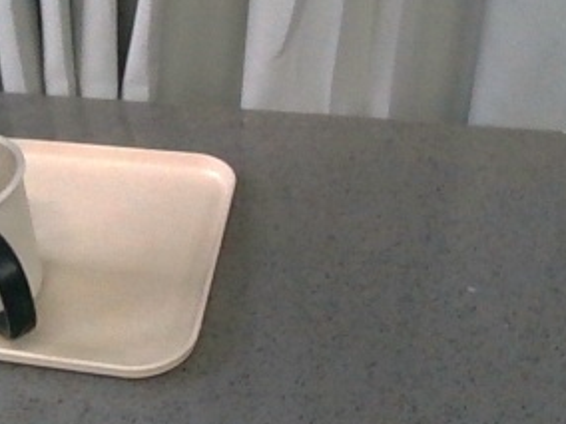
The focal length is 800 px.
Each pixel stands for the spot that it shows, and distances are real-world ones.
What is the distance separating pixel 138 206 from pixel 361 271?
0.163m

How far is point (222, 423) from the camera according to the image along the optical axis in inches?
15.70

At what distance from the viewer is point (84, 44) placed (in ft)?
2.178

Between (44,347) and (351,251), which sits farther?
(351,251)

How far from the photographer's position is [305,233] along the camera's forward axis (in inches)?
21.17

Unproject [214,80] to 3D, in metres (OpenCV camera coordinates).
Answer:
(-0.061, -0.116, 0.693)

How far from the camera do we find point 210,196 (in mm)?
570

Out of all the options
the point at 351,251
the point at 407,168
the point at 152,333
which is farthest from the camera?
the point at 407,168

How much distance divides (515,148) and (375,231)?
17.6cm

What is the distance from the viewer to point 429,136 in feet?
2.180

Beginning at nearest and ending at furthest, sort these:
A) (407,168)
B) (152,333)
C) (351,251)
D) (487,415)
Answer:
(487,415)
(152,333)
(351,251)
(407,168)

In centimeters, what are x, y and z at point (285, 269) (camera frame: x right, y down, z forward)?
(0.1, 3.6, 50.5)

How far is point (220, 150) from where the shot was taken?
62.9 cm

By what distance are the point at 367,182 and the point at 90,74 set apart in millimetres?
263

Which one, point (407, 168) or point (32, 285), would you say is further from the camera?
point (407, 168)

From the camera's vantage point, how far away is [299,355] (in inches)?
17.37

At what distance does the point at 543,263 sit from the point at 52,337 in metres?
0.308

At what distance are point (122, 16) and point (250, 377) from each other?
1.196ft

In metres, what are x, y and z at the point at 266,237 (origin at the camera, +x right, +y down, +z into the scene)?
(-0.012, 0.017, 0.533)

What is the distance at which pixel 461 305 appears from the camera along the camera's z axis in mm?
486

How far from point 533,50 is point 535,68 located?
15mm

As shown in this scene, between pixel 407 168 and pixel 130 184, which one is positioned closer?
pixel 130 184

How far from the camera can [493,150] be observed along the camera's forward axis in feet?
2.130
